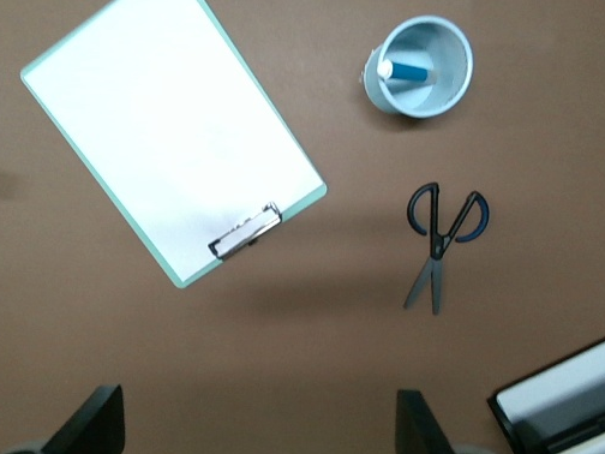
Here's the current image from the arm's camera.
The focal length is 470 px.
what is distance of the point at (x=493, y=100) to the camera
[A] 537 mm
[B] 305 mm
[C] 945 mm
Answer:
A
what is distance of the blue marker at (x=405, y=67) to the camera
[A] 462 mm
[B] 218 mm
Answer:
A
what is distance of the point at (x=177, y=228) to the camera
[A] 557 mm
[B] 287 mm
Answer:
A
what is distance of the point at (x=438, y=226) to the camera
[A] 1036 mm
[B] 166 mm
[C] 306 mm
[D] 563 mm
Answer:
D
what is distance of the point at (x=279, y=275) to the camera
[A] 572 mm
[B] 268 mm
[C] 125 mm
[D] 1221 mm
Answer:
A
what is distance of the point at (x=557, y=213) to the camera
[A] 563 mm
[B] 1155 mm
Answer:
A
